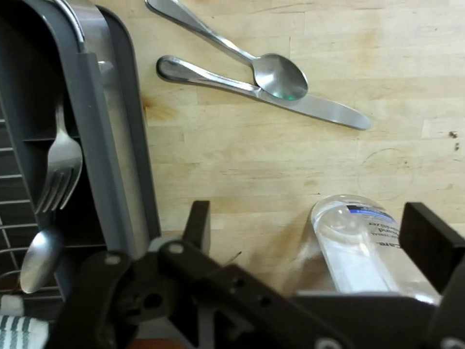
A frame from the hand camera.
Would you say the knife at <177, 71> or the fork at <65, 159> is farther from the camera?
the knife
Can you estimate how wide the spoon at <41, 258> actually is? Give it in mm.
around 26 millimeters
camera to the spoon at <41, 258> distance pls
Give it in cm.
around 28 centimeters
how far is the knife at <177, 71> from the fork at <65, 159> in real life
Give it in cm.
around 17 centimeters
